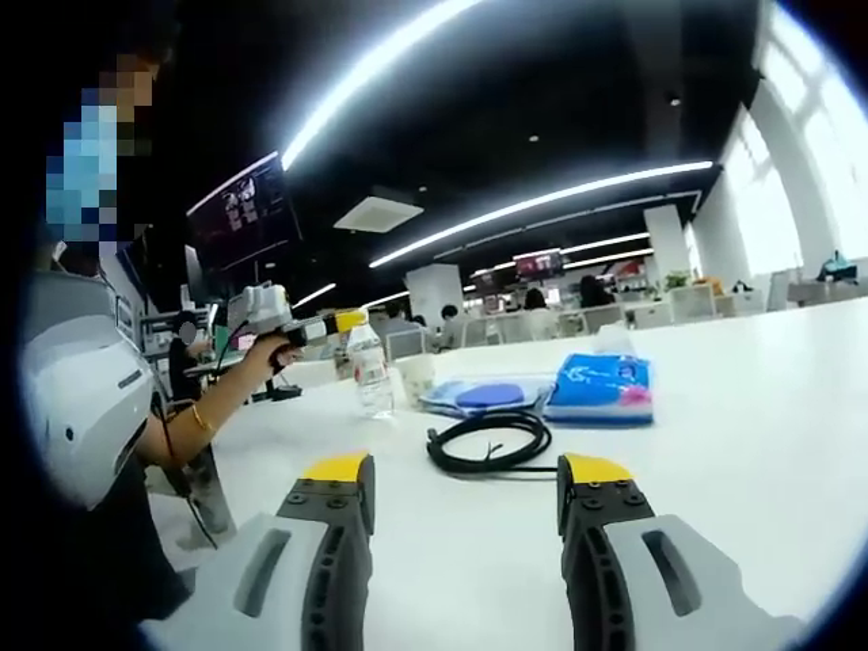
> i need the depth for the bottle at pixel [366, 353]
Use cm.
42.8 cm
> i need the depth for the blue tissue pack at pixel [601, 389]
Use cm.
28.9 cm
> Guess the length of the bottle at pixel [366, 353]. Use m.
0.148 m
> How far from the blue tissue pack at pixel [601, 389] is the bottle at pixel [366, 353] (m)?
0.334 m
